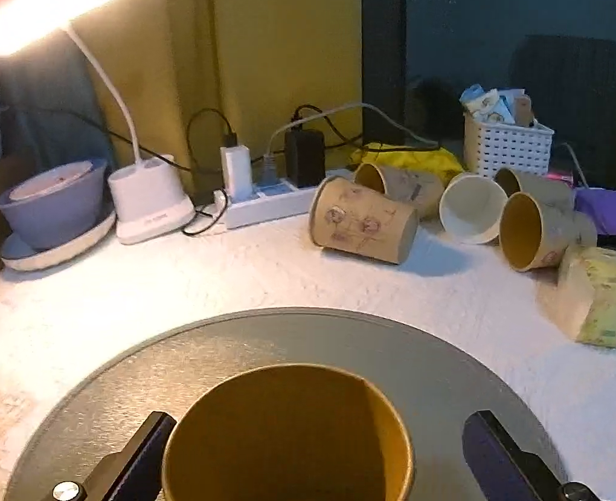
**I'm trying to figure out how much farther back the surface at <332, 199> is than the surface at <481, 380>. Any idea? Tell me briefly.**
Roughly 125 mm.

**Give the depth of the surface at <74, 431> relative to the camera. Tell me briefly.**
The camera is 177 mm from the surface at <74, 431>.

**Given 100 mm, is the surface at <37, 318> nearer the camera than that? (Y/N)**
N

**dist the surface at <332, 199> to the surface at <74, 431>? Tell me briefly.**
My estimate is 268 mm.

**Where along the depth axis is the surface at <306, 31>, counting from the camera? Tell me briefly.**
391 mm.

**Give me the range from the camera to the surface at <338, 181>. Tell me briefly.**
334 mm.

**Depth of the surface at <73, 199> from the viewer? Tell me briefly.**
Approximately 371 mm.

